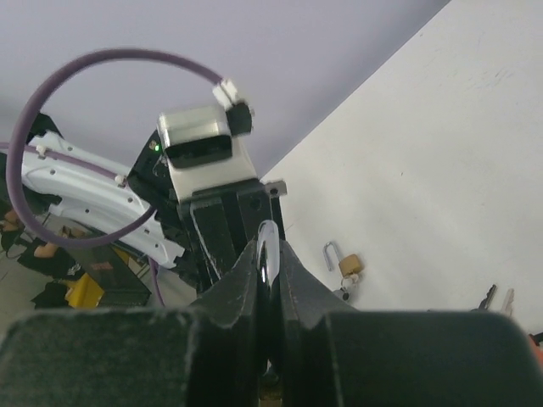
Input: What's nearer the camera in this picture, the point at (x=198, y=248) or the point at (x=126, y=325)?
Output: point at (x=126, y=325)
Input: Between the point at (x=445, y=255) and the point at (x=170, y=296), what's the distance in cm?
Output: 61.6
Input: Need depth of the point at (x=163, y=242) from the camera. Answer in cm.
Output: 50.0
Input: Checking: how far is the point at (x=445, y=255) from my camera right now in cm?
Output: 40.0
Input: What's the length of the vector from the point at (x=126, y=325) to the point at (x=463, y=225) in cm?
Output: 44.8
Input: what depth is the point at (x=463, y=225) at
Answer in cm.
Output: 40.5
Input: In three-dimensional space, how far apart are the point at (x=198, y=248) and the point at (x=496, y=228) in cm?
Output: 34.1
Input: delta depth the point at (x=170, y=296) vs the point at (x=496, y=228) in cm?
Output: 41.2
